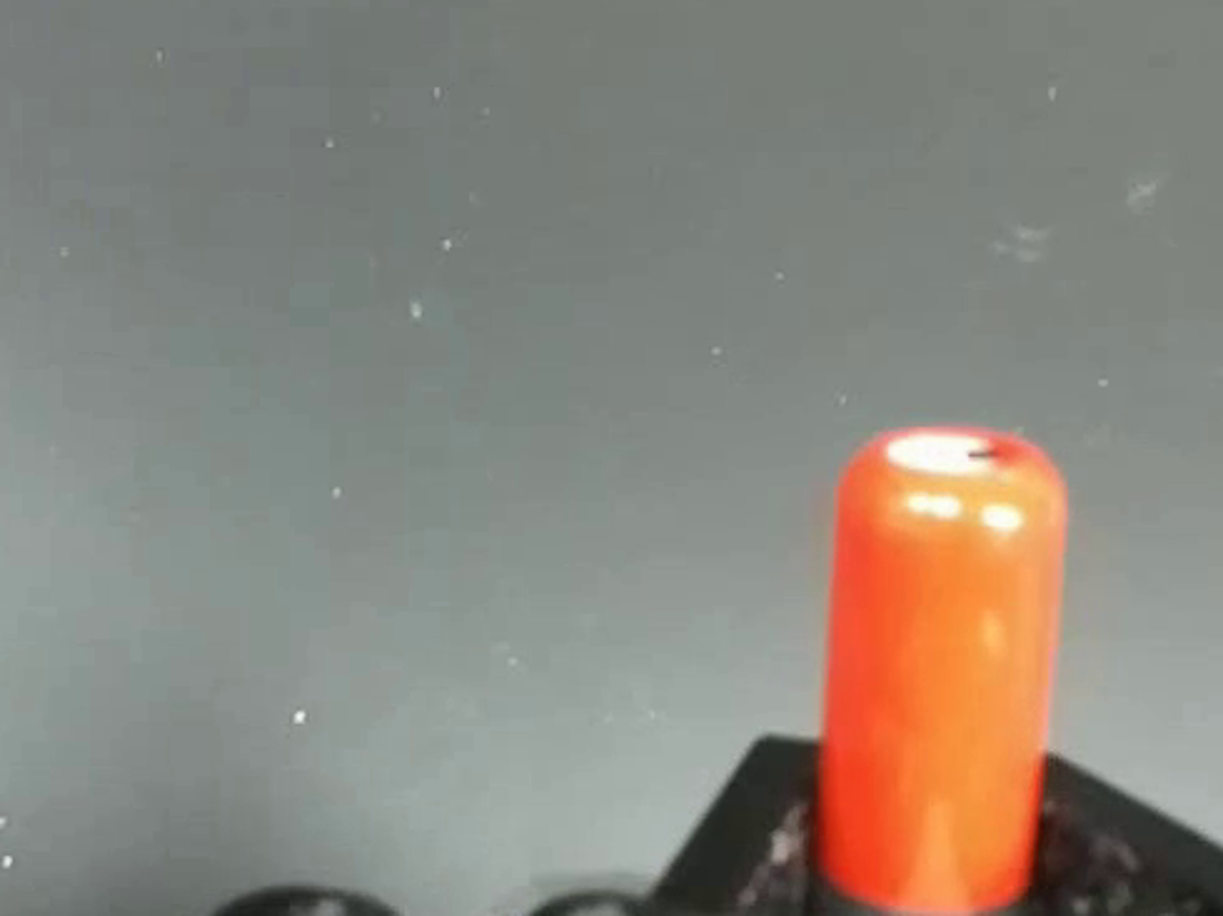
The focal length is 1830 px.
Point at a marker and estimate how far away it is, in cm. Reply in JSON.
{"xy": [944, 705], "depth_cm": 14.2}
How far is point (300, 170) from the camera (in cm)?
30.0
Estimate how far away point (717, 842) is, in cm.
14.3
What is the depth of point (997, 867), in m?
0.15
